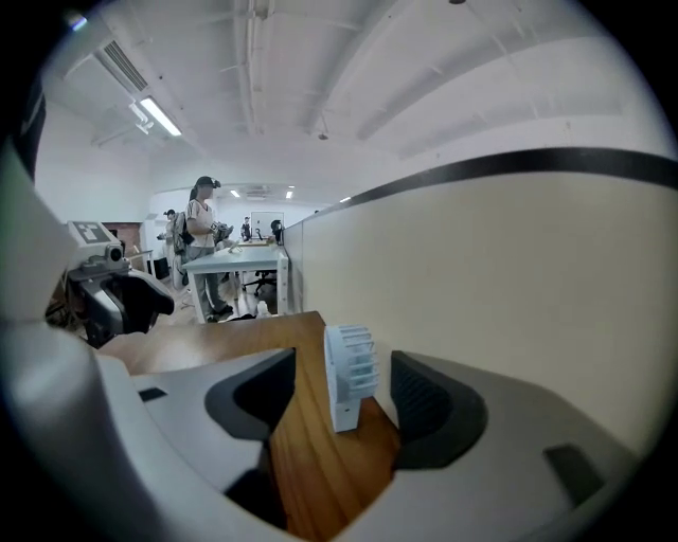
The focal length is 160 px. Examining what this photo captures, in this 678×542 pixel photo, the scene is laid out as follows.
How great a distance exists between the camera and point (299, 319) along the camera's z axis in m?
0.392

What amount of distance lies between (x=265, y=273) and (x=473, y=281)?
2.871 metres

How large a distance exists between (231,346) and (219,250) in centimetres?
163.4

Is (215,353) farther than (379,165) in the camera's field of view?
No

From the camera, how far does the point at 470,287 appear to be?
80 millimetres

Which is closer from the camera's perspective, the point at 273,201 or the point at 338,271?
the point at 338,271

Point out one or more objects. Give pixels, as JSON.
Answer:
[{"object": "fan", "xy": [350, 373]}]

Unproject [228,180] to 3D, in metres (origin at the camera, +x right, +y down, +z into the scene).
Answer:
(-2.601, -2.110, 2.937)

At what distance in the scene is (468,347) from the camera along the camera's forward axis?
0.264ft

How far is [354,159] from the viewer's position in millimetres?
3541

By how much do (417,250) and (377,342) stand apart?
12.0cm

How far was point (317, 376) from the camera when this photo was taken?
22.3cm

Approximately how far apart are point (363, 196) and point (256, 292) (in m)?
2.523

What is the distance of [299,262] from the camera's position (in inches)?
28.30

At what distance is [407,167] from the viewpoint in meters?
3.930

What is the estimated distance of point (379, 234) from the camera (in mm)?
162

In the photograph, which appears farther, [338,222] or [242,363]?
[338,222]

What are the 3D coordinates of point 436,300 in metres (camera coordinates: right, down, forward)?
(0.069, 0.021, 0.105)
